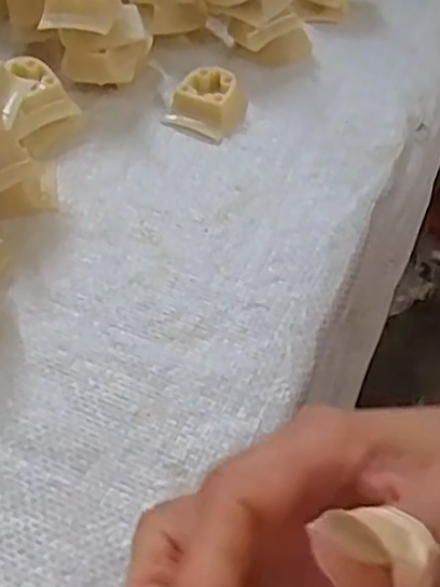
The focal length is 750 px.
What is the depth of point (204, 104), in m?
0.41
